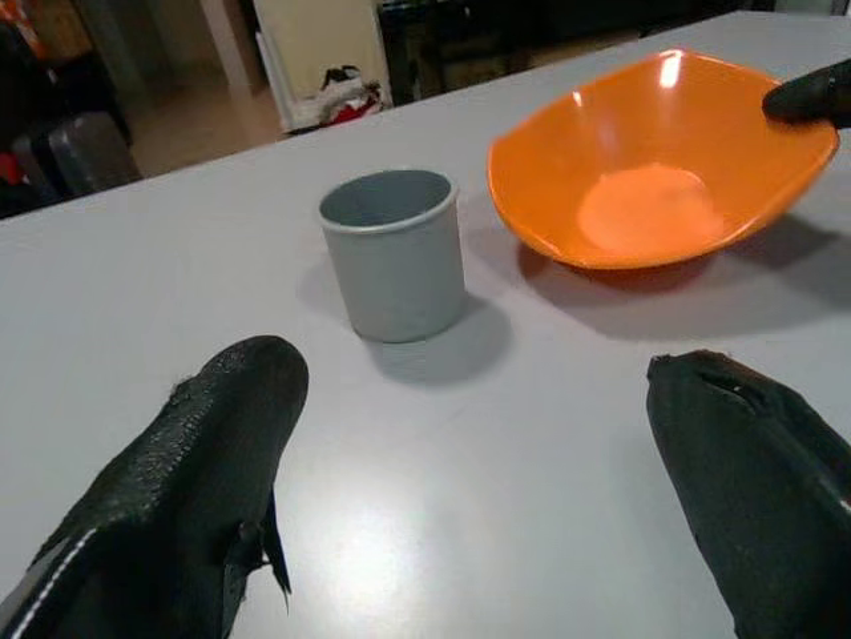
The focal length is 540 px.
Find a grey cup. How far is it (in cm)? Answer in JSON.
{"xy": [388, 242], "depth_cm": 26.8}
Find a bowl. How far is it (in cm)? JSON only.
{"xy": [657, 165], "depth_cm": 38.9}
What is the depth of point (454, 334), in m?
0.312
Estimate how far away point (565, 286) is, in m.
0.334
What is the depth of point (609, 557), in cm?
19.3
